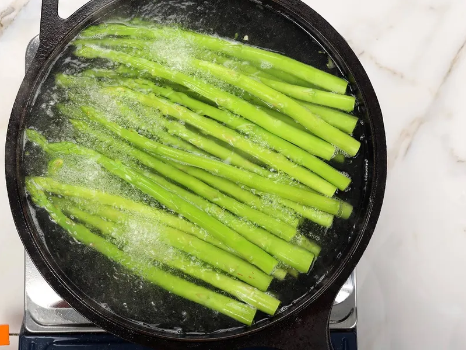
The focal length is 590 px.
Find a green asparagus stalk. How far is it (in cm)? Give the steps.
Pixel: (227, 50)
Endpoints: (87, 27), (346, 82)
Span in the image = √((346 - 87)² + (82 - 27)²) = 265 px
Real span ≈ 21.6 cm
Depth = focal length × real span / span in the image = 590 × 21.6 / 265 = 48.1 cm
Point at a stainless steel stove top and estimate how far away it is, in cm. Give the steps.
Pixel: (72, 321)
Endpoints: (26, 278), (356, 318)
Span in the image = √((356 - 26)² + (318 - 278)²) = 332 px
Real span ≈ 29.1 cm
Depth = focal length × real span / span in the image = 590 × 29.1 / 332 = 51.7 cm
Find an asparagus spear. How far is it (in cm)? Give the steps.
Pixel: (211, 208)
Endpoints: (46, 142), (309, 263)
Span in the image = √((309 - 46)² + (263 - 142)²) = 289 px
Real span ≈ 22.9 cm
Depth = focal length × real span / span in the image = 590 × 22.9 / 289 = 46.8 cm
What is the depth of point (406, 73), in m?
0.592
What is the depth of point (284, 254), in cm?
46.5
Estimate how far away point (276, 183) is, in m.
0.466
